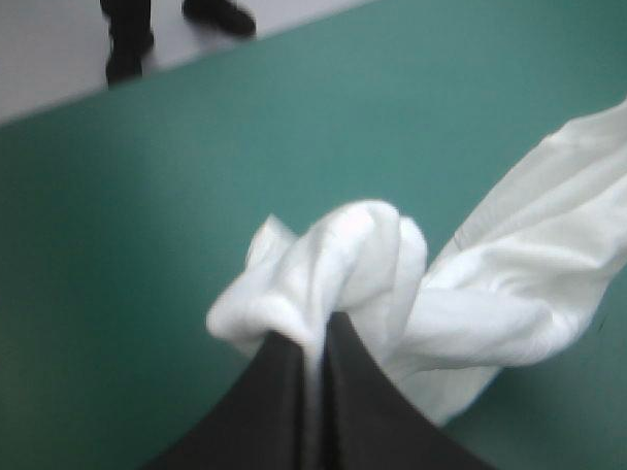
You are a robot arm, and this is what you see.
> How far do you reckon point 298,145 is from point 209,231, in inches? Number only.
6
> Which is farther away in this picture, point 227,351 or point 321,160?
point 321,160
> Farther one, point 378,439 or point 197,248?
point 197,248
